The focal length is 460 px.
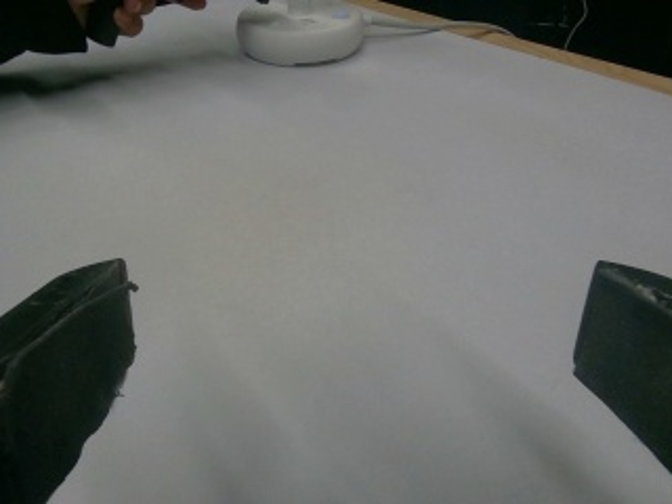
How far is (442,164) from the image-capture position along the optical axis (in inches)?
11.02

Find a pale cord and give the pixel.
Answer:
[433, 28]

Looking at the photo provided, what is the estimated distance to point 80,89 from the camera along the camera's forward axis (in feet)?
1.162

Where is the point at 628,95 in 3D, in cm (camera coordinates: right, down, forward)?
(22.0, -11.8, 35.7)

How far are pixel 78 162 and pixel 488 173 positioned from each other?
0.249m

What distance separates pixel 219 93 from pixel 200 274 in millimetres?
200

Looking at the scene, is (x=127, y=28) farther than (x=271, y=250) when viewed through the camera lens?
Yes

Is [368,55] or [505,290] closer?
[505,290]

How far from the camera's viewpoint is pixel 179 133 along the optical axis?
0.995ft

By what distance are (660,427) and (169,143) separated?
0.287 meters

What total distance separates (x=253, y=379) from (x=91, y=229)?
0.127 m

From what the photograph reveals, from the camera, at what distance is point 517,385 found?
16.9 centimetres

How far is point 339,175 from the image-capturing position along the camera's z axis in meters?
0.269

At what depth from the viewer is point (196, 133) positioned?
304 mm

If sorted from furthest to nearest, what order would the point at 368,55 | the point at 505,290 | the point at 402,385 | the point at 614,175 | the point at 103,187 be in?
the point at 368,55 → the point at 614,175 → the point at 103,187 → the point at 505,290 → the point at 402,385

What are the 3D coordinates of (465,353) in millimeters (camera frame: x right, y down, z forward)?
(49, 39, 178)

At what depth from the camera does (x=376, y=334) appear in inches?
7.22

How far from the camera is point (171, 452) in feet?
0.475
